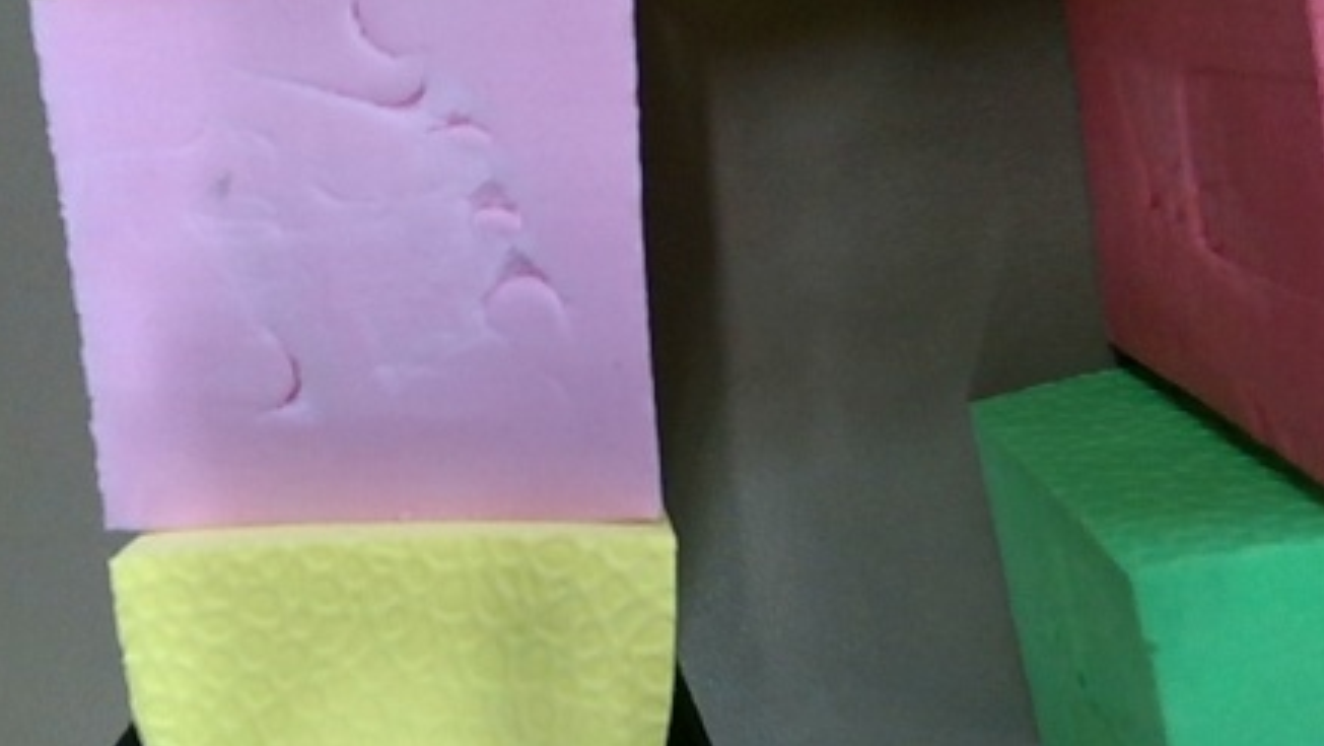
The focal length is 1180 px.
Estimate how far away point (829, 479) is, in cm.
18.5
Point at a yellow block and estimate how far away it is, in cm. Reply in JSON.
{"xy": [406, 720], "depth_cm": 13.0}
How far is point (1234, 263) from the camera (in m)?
0.130
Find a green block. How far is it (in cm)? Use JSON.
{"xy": [1243, 647], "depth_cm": 12.0}
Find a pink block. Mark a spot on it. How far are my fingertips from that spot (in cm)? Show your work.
Where the fingertips would meet: at (425, 699), depth ≈ 16.4 cm
Pink block: at (357, 248), depth ≈ 12.3 cm
Forward = object depth − fingertip depth = 12.3 − 16.4 = -4.1 cm
Right of the fingertips ≈ -0.4 cm
Down from the fingertips ≈ -6.2 cm
Distance = √(forward² + right² + down²) = √((-4.1)² + (-0.4)² + (-6.2)²) = 7.4 cm
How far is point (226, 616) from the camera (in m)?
0.128
